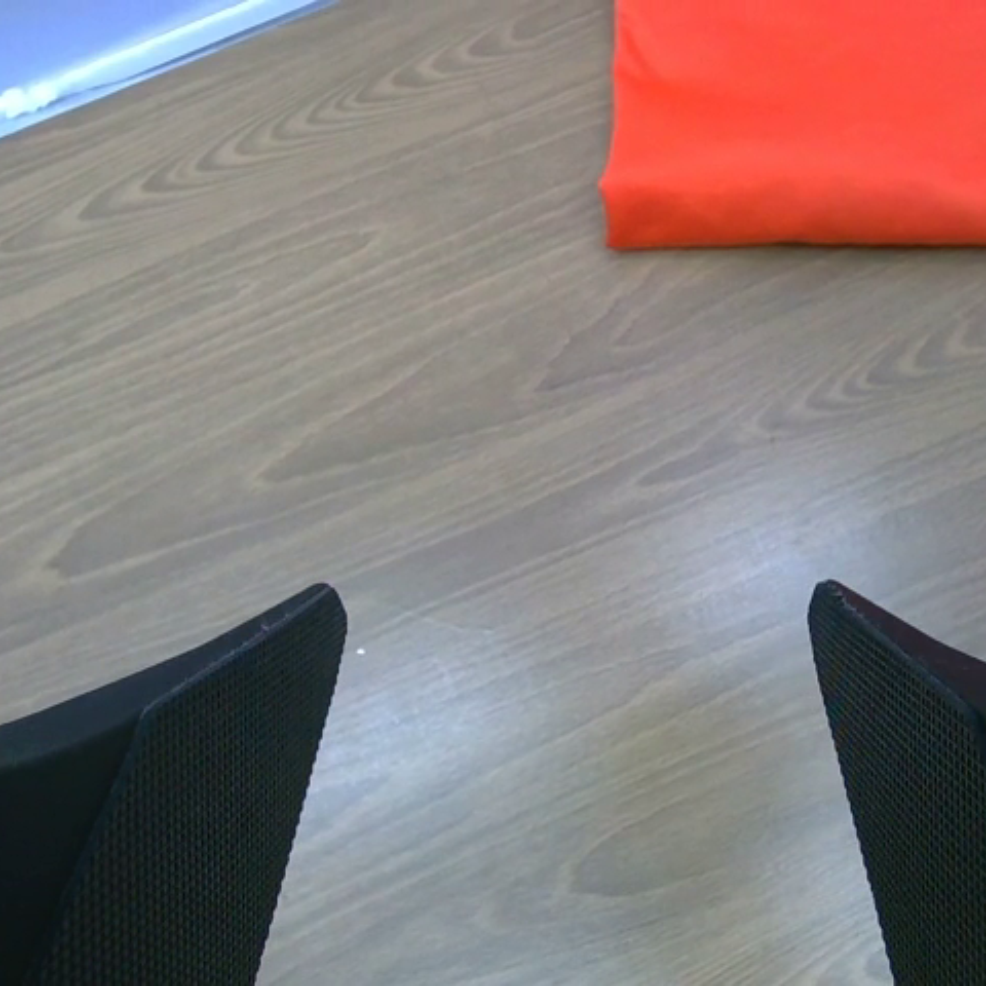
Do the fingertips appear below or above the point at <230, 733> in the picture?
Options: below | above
above

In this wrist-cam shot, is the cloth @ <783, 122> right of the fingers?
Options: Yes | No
Yes

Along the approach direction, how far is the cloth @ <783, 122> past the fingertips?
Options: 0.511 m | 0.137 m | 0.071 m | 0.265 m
0.265 m

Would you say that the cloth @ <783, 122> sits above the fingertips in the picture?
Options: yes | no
yes

